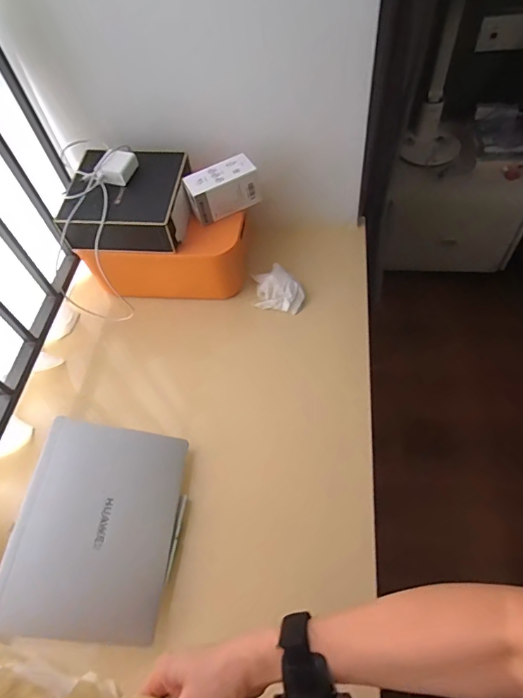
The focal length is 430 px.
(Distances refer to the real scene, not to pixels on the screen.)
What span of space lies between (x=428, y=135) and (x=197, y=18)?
2.758ft

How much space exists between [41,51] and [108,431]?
70.1 cm

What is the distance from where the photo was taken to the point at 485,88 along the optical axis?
1.288 metres

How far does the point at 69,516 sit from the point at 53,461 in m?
0.087

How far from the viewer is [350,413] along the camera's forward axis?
4.435 feet

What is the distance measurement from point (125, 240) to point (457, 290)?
3.394 ft

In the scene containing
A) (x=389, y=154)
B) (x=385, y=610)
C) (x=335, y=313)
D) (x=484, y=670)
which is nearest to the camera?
(x=484, y=670)

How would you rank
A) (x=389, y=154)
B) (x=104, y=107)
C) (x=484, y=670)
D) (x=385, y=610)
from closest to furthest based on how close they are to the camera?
(x=484, y=670) < (x=385, y=610) < (x=104, y=107) < (x=389, y=154)

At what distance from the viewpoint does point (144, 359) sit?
1261mm

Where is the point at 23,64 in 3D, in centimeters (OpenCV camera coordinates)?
(-43.3, -51.8, 78.9)

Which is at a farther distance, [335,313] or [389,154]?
[335,313]

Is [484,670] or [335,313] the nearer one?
[484,670]

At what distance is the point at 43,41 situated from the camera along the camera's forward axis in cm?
78.4

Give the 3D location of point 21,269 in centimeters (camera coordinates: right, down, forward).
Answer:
(-43.9, -14.5, 79.2)

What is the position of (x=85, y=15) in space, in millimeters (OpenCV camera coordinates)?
(-435, -823, 1071)

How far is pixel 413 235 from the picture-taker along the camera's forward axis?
1.356m

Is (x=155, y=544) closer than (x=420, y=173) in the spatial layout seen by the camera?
Yes

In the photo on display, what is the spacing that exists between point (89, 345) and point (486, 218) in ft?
3.894

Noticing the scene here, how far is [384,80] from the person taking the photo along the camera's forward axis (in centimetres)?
95.8

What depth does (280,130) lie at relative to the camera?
1.191 m

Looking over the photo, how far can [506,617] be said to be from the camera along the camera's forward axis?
0.982 feet

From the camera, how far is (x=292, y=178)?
1231 mm

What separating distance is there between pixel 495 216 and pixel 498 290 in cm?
22.5
